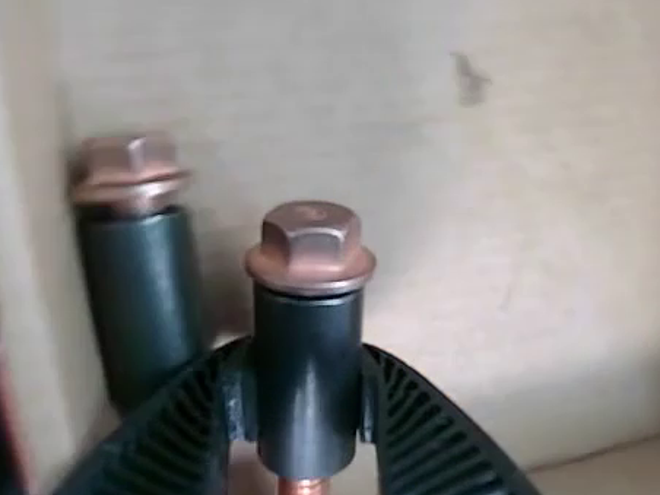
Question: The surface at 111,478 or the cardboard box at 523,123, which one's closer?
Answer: the surface at 111,478

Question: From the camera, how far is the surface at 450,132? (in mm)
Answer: 160 mm

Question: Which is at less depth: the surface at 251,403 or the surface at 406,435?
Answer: the surface at 406,435

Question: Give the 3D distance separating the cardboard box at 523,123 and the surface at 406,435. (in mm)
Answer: 96 mm

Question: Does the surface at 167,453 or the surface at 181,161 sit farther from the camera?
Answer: the surface at 181,161

